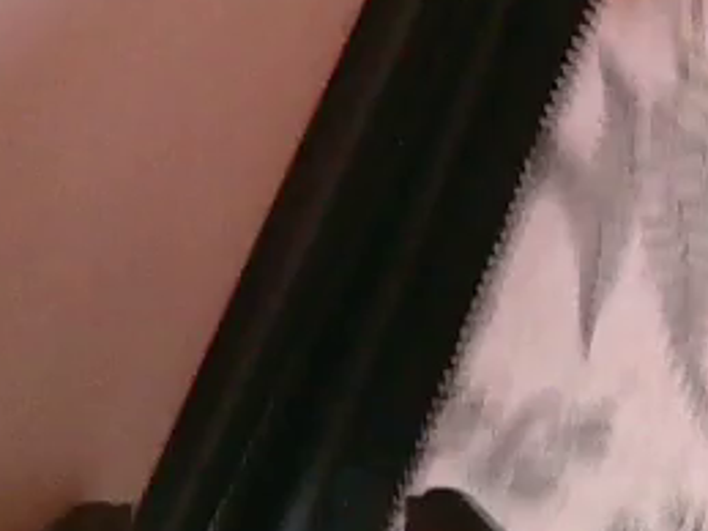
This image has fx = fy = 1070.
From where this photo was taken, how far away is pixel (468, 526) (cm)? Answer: Roughly 8.4 cm from the viewpoint.
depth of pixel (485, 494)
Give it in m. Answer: Somewhere near 0.225 m.
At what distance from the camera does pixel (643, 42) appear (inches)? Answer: Somewhere near 8.8 in.
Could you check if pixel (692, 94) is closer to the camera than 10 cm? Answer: No.
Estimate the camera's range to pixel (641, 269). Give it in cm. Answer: That's 22.2 cm.
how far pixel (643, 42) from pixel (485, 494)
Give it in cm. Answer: Looks like 9.8 cm.
